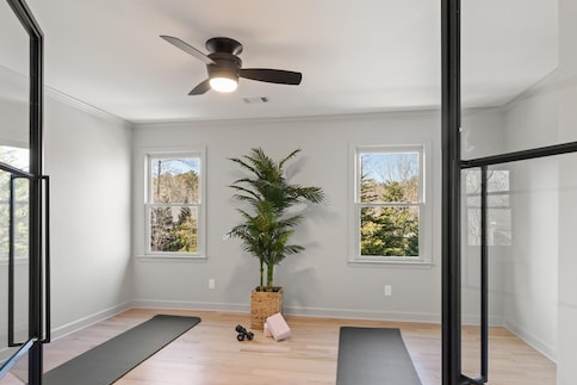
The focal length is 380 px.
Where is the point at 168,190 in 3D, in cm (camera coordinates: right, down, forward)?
(-172, -3, 547)

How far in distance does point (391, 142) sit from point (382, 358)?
2.61 metres

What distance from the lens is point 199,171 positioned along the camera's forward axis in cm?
535

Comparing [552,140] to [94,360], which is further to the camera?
[94,360]

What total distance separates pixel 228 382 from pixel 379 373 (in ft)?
4.08

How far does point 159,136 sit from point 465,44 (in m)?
4.89

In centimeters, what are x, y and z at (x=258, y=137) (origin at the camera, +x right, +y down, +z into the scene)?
(-41, -73, 515)

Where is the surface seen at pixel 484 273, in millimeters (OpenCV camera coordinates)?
(572, 237, 1108)

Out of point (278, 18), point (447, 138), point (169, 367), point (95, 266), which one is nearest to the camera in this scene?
point (447, 138)

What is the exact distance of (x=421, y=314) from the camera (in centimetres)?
469

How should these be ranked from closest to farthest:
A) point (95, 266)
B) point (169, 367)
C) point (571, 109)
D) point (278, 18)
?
point (571, 109) → point (278, 18) → point (169, 367) → point (95, 266)

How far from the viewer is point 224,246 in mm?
5203

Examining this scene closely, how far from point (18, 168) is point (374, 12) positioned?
2.10m

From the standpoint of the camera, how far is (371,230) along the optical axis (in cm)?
495

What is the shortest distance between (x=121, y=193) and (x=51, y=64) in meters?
2.23

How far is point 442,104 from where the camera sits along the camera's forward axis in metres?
1.19

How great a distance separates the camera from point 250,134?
17.0ft

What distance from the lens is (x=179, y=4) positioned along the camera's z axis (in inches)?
91.1

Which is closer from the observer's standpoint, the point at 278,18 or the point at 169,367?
the point at 278,18

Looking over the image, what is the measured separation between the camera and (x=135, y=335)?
4072 mm

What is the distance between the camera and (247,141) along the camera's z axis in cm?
518

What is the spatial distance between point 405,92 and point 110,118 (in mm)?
3630
